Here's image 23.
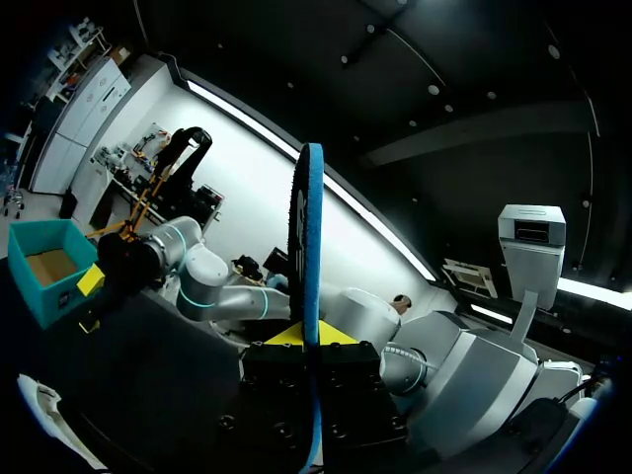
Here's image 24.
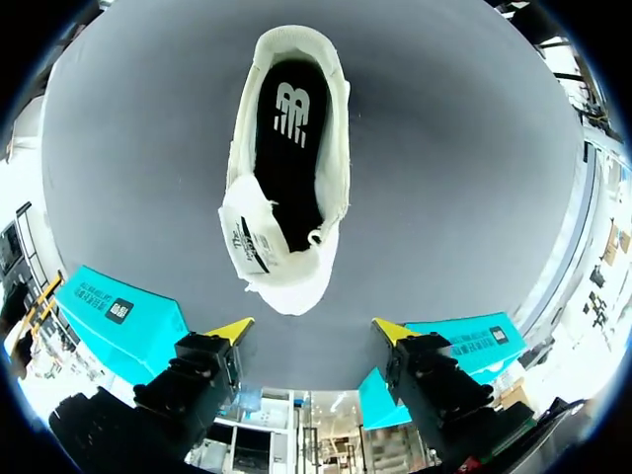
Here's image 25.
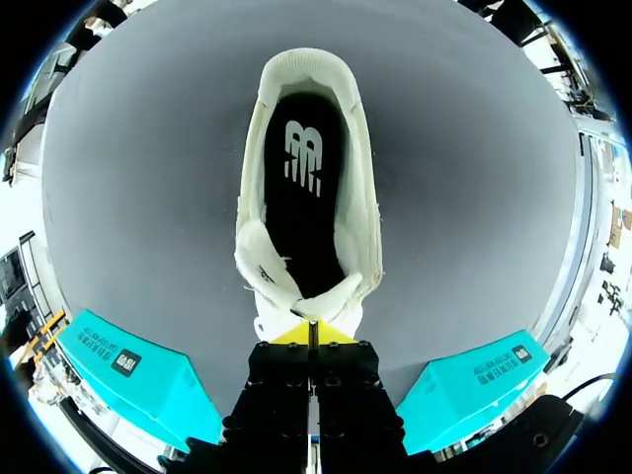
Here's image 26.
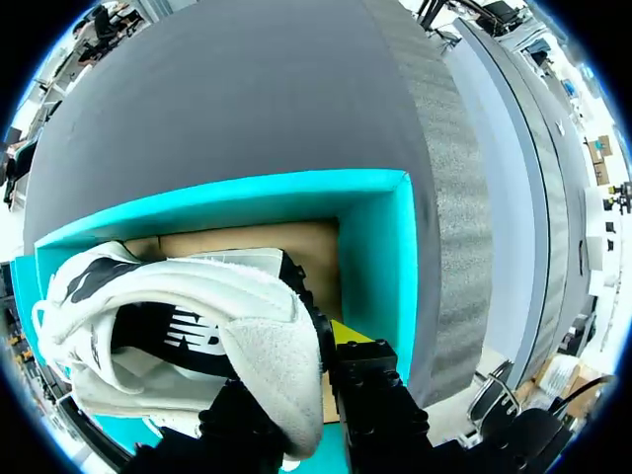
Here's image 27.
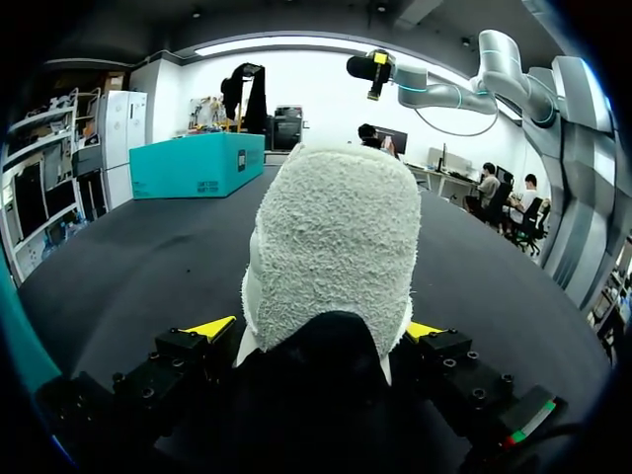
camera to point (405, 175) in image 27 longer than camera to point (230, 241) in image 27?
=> No
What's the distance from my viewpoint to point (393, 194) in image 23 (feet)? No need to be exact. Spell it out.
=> Eleven feet
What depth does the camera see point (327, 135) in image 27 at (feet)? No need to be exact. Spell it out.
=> Nine feet
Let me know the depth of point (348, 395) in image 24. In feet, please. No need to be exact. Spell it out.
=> Eight feet
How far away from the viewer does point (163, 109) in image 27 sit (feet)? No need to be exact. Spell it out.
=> Seven feet
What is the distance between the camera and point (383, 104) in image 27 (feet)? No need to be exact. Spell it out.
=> Eight feet
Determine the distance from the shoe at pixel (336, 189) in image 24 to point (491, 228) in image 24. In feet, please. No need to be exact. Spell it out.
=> One foot
